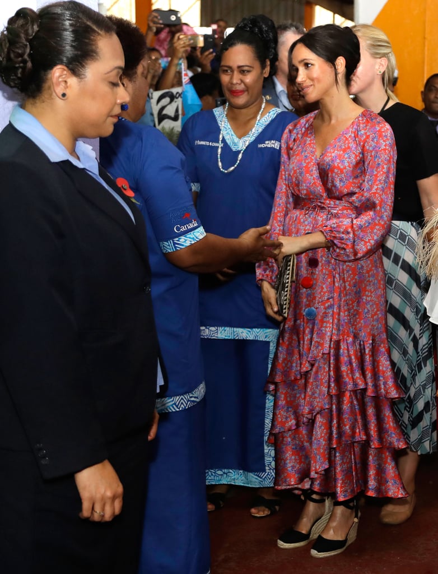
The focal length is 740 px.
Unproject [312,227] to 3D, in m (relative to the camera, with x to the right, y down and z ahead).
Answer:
(0.34, -0.22, 2.73)

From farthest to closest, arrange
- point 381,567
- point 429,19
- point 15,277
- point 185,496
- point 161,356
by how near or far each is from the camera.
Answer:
point 429,19 → point 381,567 → point 185,496 → point 161,356 → point 15,277

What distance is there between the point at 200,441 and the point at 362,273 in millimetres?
877

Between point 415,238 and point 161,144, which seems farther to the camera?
point 415,238

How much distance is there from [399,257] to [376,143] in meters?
0.60

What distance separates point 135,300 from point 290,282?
4.07 ft

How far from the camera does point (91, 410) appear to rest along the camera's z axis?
56.0 inches

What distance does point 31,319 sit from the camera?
1.33 meters

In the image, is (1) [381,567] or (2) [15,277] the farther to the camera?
(1) [381,567]

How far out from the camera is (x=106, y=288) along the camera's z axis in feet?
4.83

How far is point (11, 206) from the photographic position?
1324 mm

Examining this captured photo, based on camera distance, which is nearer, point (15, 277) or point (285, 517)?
point (15, 277)

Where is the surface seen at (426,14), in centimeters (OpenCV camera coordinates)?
(133, -174, 473)

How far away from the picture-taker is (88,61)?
1489 millimetres

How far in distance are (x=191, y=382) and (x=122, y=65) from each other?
3.58 feet

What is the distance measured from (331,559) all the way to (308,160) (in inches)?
60.1

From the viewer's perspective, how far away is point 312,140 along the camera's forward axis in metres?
2.77

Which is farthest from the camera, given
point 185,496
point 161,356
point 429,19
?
point 429,19

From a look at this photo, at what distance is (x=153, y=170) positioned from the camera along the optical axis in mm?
2125

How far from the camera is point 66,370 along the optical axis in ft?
4.50

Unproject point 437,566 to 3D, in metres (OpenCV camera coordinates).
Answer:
(0.82, 1.05, 2.78)

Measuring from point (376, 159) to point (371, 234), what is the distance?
26 centimetres

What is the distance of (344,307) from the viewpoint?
2.72 m
